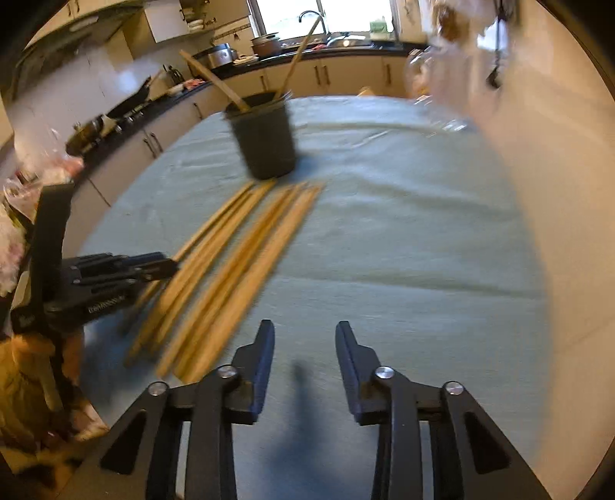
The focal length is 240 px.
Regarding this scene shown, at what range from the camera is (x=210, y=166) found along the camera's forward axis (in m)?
0.35

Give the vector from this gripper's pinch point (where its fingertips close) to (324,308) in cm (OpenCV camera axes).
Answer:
(1.5, -0.4, 4.5)

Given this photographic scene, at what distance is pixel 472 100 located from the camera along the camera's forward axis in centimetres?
48.4

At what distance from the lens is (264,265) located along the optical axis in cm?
20.7

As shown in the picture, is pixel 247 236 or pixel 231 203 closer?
pixel 247 236

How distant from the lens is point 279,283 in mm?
196

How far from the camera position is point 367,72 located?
0.97m

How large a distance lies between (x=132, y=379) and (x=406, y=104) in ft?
2.10

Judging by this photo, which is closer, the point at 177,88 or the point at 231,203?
the point at 231,203

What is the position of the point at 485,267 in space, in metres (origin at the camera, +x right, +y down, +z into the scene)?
(0.160, 0.002, 0.161)

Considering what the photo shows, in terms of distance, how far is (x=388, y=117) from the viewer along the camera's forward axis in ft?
1.15

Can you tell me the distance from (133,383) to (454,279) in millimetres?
301

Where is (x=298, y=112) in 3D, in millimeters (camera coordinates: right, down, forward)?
(-8, -324, 425)

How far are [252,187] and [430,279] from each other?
231 mm

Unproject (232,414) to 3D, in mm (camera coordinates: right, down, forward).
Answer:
(-24, 50, 65)

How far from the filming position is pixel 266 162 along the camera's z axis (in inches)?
10.39

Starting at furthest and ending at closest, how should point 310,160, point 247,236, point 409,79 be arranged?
point 409,79, point 310,160, point 247,236

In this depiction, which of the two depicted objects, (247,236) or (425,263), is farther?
(247,236)

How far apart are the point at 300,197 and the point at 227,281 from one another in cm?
12.0

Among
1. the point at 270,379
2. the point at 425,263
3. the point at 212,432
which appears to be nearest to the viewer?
the point at 212,432

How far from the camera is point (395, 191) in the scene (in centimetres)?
23.3

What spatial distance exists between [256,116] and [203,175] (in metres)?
0.17

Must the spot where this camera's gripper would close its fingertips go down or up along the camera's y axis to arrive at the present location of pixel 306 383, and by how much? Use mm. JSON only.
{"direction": "down", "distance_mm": 43}

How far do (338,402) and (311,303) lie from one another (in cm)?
7.6

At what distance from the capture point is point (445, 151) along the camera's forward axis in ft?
0.87

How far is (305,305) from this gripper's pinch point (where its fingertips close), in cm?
5.1

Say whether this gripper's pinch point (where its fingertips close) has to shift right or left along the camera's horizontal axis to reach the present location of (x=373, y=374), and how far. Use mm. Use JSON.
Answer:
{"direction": "right", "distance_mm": 25}
